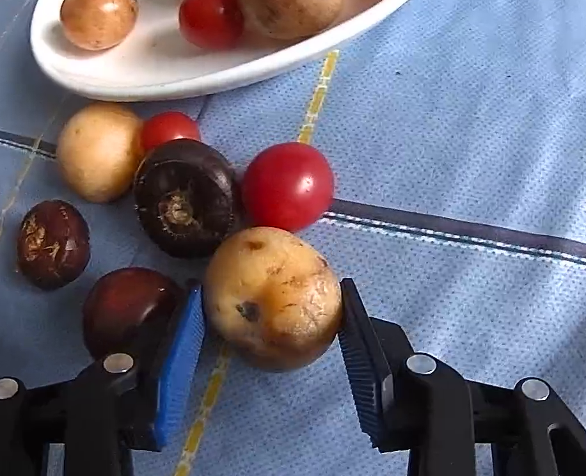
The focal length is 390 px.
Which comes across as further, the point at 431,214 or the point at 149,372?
the point at 431,214

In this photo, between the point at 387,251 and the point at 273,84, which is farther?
the point at 273,84

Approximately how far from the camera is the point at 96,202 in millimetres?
169

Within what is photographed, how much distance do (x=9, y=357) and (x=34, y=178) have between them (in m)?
0.10

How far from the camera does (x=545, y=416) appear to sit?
0.06 metres

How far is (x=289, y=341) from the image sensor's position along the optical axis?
0.337ft

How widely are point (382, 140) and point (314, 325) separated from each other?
8.1 centimetres

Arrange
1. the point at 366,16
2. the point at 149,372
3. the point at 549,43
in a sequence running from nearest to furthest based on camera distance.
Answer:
1. the point at 149,372
2. the point at 366,16
3. the point at 549,43

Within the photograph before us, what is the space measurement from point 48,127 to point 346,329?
202mm

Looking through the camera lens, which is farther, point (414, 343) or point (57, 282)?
point (57, 282)

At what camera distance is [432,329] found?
4.91 inches

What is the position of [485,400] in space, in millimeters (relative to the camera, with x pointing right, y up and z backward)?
(42, -37, -74)

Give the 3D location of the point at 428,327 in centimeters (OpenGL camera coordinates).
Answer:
(4.6, -3.1, -12.5)

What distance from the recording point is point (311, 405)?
0.13 m

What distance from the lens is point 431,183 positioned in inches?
5.47

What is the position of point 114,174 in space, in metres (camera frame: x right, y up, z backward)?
(-0.074, 0.025, -0.150)

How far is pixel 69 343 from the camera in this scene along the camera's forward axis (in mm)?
152

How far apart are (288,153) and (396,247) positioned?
50mm

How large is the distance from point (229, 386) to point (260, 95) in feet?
0.39

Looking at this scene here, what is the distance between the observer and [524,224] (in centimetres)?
12.7

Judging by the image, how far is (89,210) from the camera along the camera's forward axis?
0.553ft

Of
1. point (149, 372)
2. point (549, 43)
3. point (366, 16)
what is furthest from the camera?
point (549, 43)

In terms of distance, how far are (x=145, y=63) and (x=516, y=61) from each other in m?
0.18
